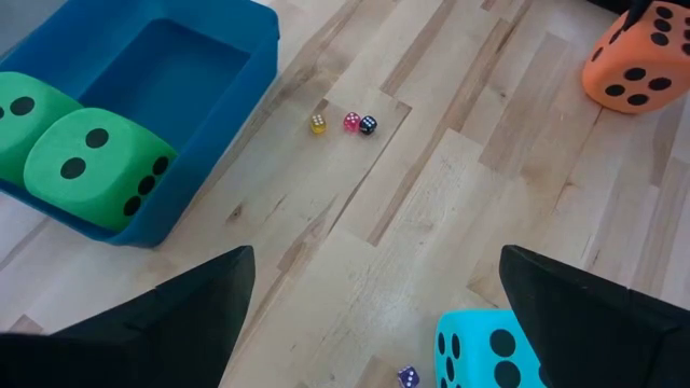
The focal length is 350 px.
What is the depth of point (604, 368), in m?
0.070
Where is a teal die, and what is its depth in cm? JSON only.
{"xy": [485, 356], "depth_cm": 22.2}
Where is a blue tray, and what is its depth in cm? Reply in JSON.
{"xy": [164, 60], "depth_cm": 38.5}
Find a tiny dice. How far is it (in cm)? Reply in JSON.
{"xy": [317, 124], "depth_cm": 35.7}
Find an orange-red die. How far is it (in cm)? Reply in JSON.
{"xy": [636, 73], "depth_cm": 34.9}
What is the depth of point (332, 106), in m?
0.378
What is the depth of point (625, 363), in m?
0.065
